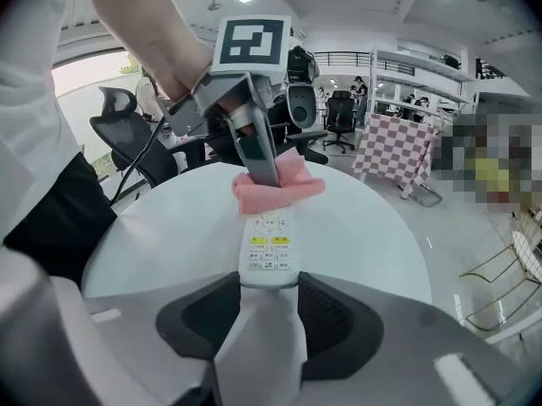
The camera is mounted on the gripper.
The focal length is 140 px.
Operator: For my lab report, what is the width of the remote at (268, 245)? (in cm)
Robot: 4.5 cm
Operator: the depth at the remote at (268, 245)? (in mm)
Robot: 115 mm
